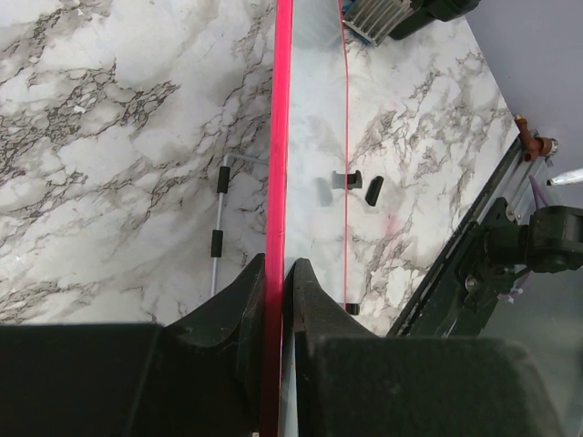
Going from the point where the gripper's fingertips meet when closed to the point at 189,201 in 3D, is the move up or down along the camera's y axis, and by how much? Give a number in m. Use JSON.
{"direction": "up", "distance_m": 0.039}

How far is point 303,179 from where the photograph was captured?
0.157m

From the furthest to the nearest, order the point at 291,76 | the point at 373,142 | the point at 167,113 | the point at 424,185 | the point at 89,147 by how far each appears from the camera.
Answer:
the point at 424,185, the point at 373,142, the point at 167,113, the point at 89,147, the point at 291,76

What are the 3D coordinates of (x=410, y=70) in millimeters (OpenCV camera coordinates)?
(177, -231, 538)

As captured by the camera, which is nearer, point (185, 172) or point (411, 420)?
point (411, 420)

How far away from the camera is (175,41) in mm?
346

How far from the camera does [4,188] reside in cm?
26.4

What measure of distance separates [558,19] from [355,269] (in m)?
0.557

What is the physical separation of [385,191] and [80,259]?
0.363 meters

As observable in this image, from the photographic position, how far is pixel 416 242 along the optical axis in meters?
0.506

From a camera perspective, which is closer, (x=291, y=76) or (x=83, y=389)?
(x=83, y=389)

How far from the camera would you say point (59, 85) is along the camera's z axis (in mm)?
290

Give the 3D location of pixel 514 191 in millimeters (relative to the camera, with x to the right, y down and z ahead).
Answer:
(417, -59, 669)

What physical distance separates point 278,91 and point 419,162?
1.468 ft

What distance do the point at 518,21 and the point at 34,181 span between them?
762mm

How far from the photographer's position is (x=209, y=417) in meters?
0.060

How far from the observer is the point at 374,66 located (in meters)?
0.496

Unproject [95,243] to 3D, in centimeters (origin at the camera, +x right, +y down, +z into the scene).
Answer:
(-16.4, 1.7, 29.3)

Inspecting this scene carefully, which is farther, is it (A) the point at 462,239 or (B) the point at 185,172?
(A) the point at 462,239

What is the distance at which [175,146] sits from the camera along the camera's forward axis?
33.6 centimetres

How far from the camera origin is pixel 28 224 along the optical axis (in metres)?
0.270

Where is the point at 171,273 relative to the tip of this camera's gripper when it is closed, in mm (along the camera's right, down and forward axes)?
(-104, 27, 173)

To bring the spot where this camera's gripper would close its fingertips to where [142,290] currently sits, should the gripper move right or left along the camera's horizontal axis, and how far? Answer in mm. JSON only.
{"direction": "left", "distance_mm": 125}

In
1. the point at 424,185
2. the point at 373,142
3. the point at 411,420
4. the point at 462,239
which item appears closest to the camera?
the point at 411,420

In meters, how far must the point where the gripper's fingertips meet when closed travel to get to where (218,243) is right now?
0.204

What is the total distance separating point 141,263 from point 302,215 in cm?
21.0

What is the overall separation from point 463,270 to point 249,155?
0.384 m
